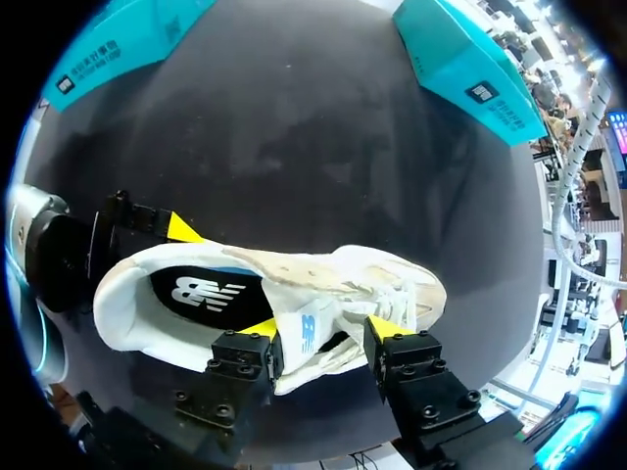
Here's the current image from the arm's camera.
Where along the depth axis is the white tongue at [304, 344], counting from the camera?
0.104 m

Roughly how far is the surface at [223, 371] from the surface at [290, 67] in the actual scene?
0.305 m

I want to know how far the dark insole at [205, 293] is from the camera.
0.133 m

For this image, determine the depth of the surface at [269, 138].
0.188 m

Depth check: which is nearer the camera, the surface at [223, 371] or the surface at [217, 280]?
The surface at [223, 371]

